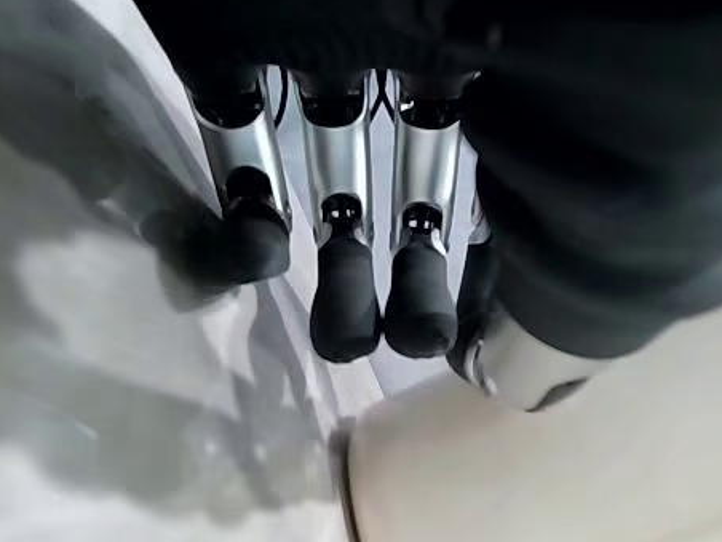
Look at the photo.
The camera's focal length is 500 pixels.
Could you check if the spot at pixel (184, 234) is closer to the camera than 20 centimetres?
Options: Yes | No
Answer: Yes
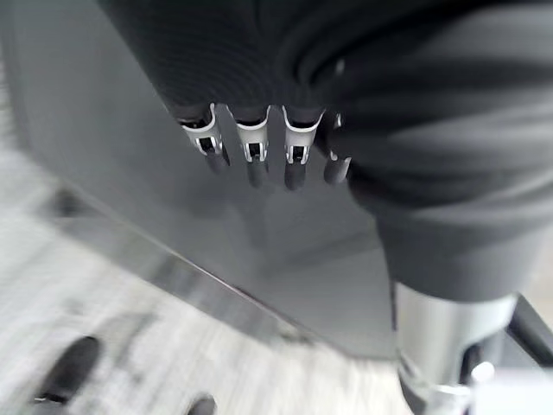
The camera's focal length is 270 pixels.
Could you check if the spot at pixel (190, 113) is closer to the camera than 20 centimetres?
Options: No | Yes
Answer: Yes
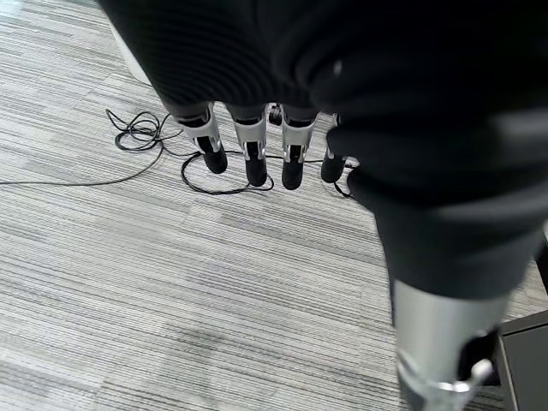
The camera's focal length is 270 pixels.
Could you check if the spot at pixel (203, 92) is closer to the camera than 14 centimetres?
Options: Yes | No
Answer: Yes
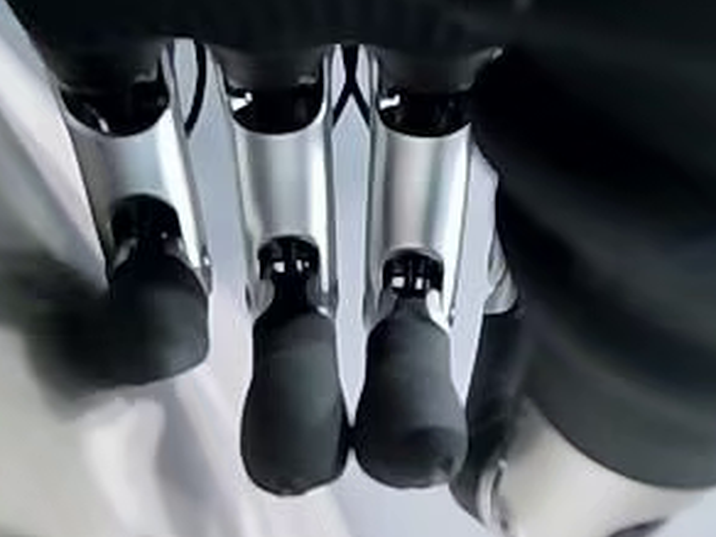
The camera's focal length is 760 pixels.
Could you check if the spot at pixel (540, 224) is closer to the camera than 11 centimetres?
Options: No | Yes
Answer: Yes
